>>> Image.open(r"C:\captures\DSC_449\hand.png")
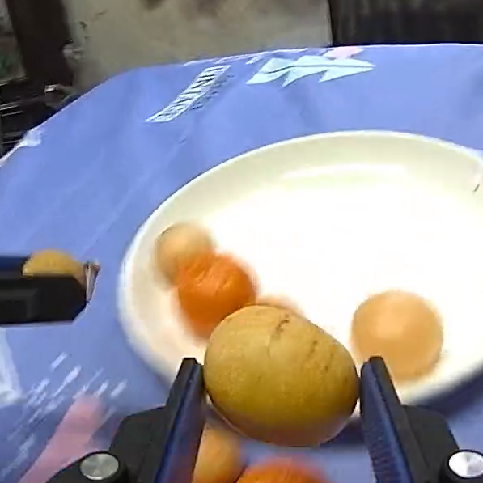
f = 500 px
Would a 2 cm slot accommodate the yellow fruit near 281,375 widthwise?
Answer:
nope
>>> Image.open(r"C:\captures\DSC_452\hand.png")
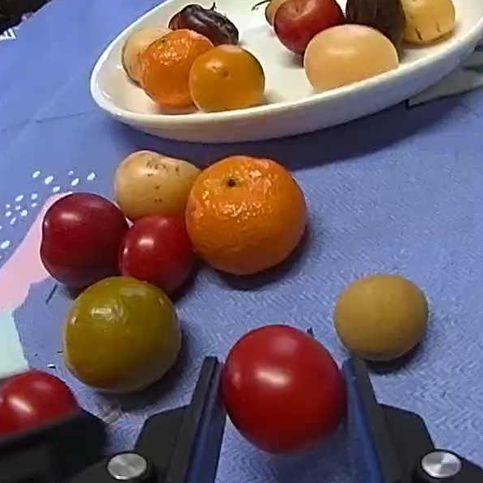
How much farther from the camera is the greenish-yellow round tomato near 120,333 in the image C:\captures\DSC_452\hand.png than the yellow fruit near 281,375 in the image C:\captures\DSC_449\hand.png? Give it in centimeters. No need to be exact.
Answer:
4 cm
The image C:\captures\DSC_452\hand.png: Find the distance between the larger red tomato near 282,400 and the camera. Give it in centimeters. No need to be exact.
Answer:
roughly 10 cm
